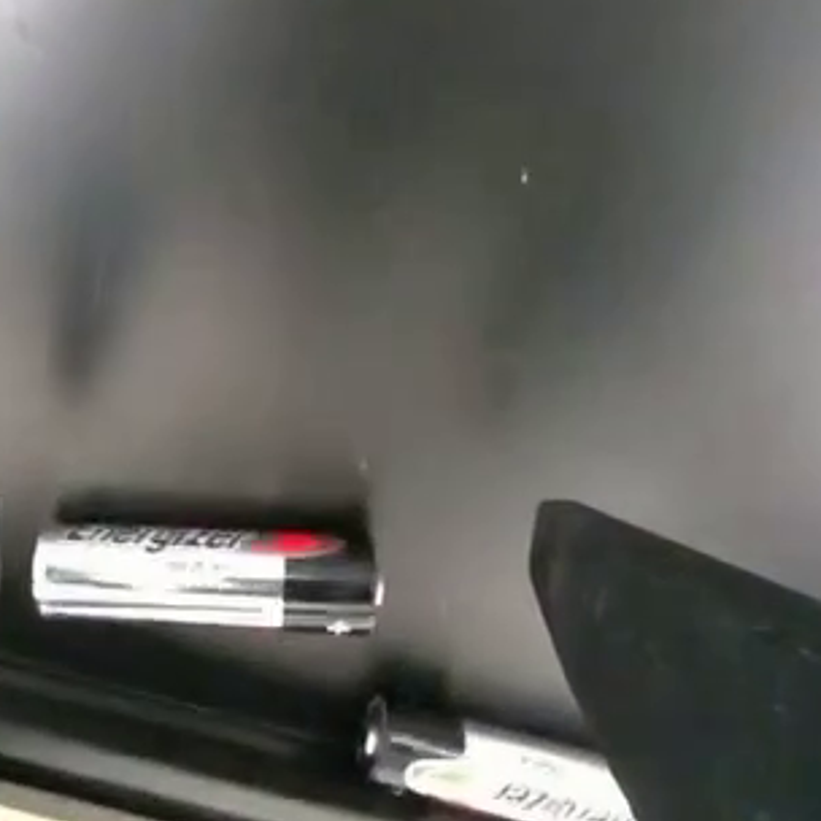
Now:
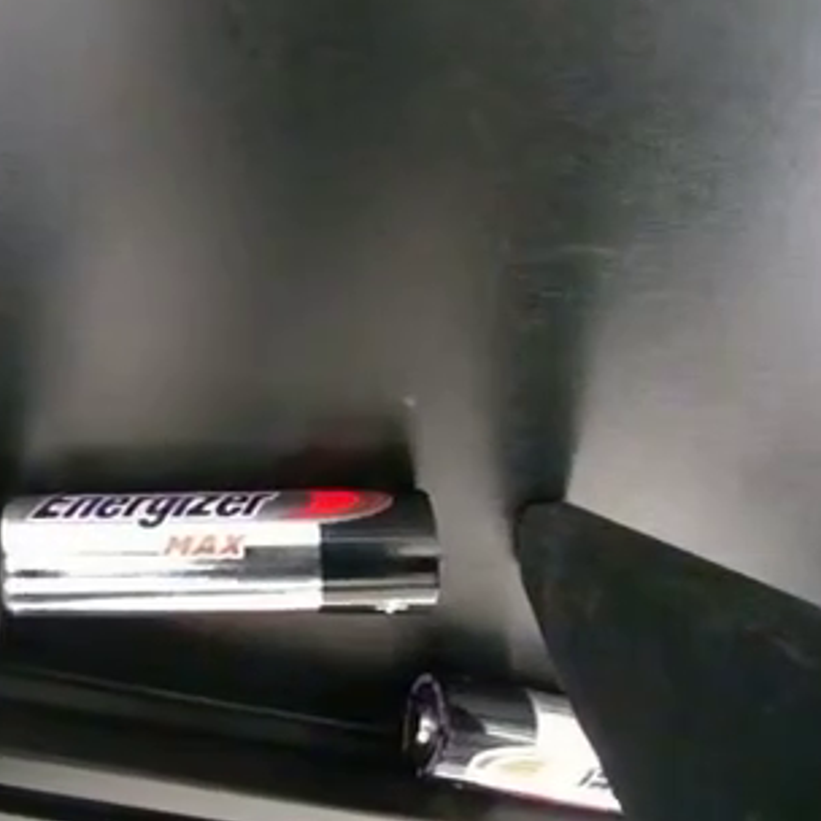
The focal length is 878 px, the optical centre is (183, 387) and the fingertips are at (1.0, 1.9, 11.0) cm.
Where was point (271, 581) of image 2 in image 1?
[244, 601]
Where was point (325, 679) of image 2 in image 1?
[295, 694]
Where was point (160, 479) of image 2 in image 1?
[171, 516]
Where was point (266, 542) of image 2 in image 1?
[242, 570]
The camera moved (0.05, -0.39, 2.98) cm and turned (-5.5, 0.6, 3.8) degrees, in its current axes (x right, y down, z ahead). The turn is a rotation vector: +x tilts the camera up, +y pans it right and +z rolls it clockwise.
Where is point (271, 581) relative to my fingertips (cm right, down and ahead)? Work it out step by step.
In image 1: (244, 601)
Lens distortion: small
Corrected for the turn = (244, 601) rotated by (5.5, -0.6, -3.8) degrees = (245, 509)
Shift in y = 509 - 581 = -72 px
Pixels from centre = 509 - 387 = 122 px
Depth = (focal length · move down - pixels from centre · move ahead) / shift = (878 · (-0.39) - 122 · 2.98) / (-72) = (-342.42 - 363.56) / (-72) = -705.98 / (-72) = 9.8 cm
Right of the camera = (x - centre x) · depth / focal length = (271 - 183) · 9.8 / 878 = 1.0 cm
Down from the camera = (y - centre y) · depth / focal length = (581 - 387) · 9.8 / 878 = 2.2 cm
From the fingertips = (right, down, depth) - fingertips = (1.0, 2.2, 9.8) - (1.0, 1.9, 11.0) = (0.0, 0.3, -1.2) cm
Between the fingers? yes
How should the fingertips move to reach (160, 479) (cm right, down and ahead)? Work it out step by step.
In image 1: (171, 516)
Lens distortion: small
Corrected for the turn = (171, 516) rotated by (5.5, -0.6, -3.8) degrees = (168, 432)
Shift in y = 432 - 479 = -47 px
Pixels from centre = 432 - 387 = 45 px
Depth = (focal length · move down - pixels from centre · move ahead) / shift = (878 · (-0.39) - 45 · 2.98) / (-47) = (-342.42 - 134.1) / (-47) = -476.52 / (-47) = 10.1 cm
Right of the camera = (x - centre x) · depth / focal length = (160 - 183) · 10.1 / 878 = -0.3 cm
Down from the camera = (y - centre y) · depth / focal length = (479 - 387) · 10.1 / 878 = 1.1 cm
From the fingertips = (right, down, depth) - fingertips = (-0.3, 1.1, 10.1) - (1.0, 1.9, 11.0) = (-1.3, -0.8, -0.9) cm
Between the fingers? maybe
